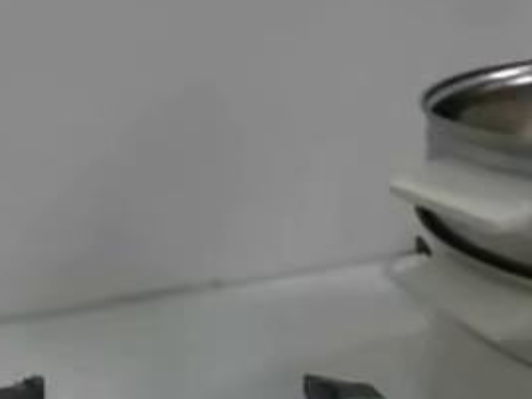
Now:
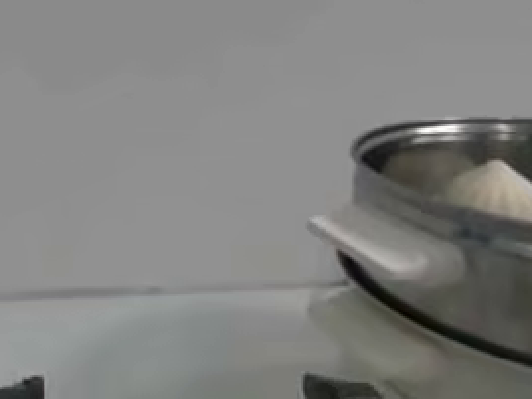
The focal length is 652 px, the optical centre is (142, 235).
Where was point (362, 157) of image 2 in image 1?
[433, 108]
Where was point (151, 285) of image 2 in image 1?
[214, 277]
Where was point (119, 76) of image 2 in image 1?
[156, 66]
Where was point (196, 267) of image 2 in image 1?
[259, 253]
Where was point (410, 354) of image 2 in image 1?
[521, 312]
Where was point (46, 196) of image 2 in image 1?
[97, 200]
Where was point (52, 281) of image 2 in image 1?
[113, 286]
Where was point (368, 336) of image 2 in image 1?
[470, 299]
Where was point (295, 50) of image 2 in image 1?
[335, 13]
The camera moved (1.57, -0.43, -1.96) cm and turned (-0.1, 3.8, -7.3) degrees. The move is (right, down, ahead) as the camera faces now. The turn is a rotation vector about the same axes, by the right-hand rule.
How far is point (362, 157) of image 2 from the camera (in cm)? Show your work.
In image 1: (433, 108)
Lens distortion: small
Without the rotation = (433, 108) rotated by (0.1, -3.8, 7.3) degrees = (396, 145)
Parallax in x = 396 - 362 = 34 px
Pixels from centre = 396 - 142 = 254 px
Depth = (focal length · move right - pixels from centre · move ahead) / parallax = (652 · 1.57 - 254 · (-1.96)) / 34 = (1023.64 - (-497.84)) / 34 = 1521.48 / 34 = 44.7 cm
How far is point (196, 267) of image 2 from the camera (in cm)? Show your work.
In image 1: (259, 253)
Lens distortion: small
Without the rotation = (259, 253) rotated by (0.1, -3.8, 7.3) degrees = (212, 264)
Parallax in x = 212 - 196 = 16 px
Pixels from centre = 212 - 142 = 70 px
Depth = (focal length · move right - pixels from centre · move ahead) / parallax = (652 · 1.57 - 70 · (-1.96)) / 16 = (1023.64 - (-137.2)) / 16 = 1160.84 / 16 = 72.6 cm
